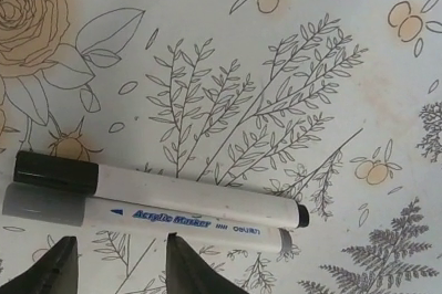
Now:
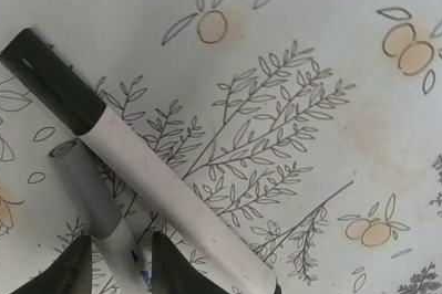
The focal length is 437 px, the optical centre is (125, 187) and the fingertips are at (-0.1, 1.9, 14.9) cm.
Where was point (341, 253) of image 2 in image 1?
[351, 191]
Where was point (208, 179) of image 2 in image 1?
[255, 127]
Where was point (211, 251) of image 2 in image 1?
[252, 192]
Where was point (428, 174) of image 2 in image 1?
[416, 122]
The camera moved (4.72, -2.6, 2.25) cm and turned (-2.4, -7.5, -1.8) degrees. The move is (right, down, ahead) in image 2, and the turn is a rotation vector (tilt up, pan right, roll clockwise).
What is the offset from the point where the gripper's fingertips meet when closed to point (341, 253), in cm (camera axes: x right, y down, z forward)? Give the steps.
Match in image 1: (351, 191)
Lens distortion: small
Without the rotation = (351, 191) rotated by (2.4, 7.5, 1.8) degrees = (429, 181)
Parallax in x = 429 - 341 = 88 px
Pixels from centre = 429 - 125 = 304 px
Depth = (focal length · move right - pixels from centre · move ahead) / parallax = (437 · 4.72 - 304 · 2.25) / 88 = (2062.64 - 684) / 88 = 1378.64 / 88 = 15.7 cm
Right of the camera = (x - centre x) · depth / focal length = (341 - 125) · 15.7 / 437 = 7.8 cm
Down from the camera = (y - centre y) · depth / focal length = (253 - 187) · 15.7 / 437 = 2.4 cm
Offset = (right, down, depth) - fingertips = (7.8, 2.4, 15.7) - (-0.1, 1.9, 14.9) = (7.9, 0.5, 0.8) cm
Would closing now pinch that exact spot? no
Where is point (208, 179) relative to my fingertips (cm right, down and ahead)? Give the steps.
Match in image 1: (255, 127)
Lens distortion: small
Without the rotation = (255, 127) rotated by (2.4, 7.5, 1.8) degrees = (324, 110)
Parallax in x = 324 - 208 = 116 px
Pixels from centre = 324 - 125 = 199 px
Depth = (focal length · move right - pixels from centre · move ahead) / parallax = (437 · 4.72 - 199 · 2.25) / 116 = (2062.64 - 447.75) / 116 = 1614.89 / 116 = 13.9 cm
Right of the camera = (x - centre x) · depth / focal length = (208 - 125) · 13.9 / 437 = 2.6 cm
Down from the camera = (y - centre y) · depth / focal length = (179 - 187) · 13.9 / 437 = -0.3 cm
Offset = (right, down, depth) - fingertips = (2.6, -0.3, 13.9) - (-0.1, 1.9, 14.9) = (2.7, -2.2, -1.0) cm
Would closing now pinch that exact spot? no
